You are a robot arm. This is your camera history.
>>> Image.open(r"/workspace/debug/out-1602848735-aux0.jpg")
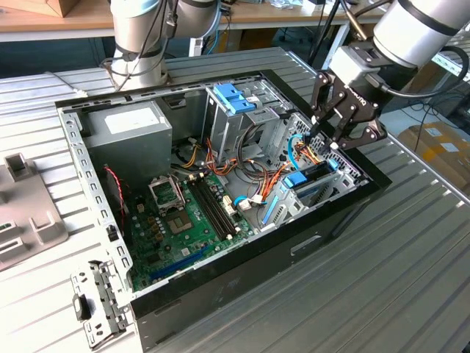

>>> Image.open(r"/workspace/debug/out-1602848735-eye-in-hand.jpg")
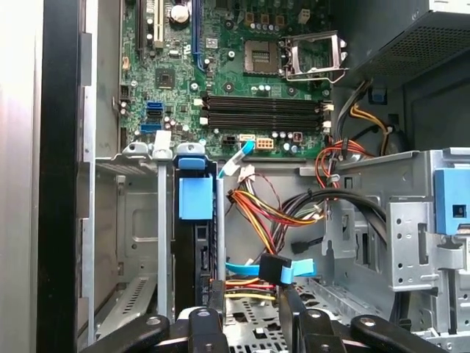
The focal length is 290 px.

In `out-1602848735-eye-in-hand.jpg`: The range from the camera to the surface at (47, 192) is 15.5 centimetres.
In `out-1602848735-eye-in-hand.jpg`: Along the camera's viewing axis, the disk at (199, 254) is 18.6 centimetres out.
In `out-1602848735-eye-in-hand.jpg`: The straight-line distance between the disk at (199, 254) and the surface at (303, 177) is 20.4 centimetres.
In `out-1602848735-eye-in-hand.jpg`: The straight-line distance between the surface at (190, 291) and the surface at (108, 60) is 23.2 centimetres.
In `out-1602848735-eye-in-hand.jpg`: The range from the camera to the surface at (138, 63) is 31.7 centimetres.
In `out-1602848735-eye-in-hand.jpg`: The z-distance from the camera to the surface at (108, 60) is 28.1 centimetres.
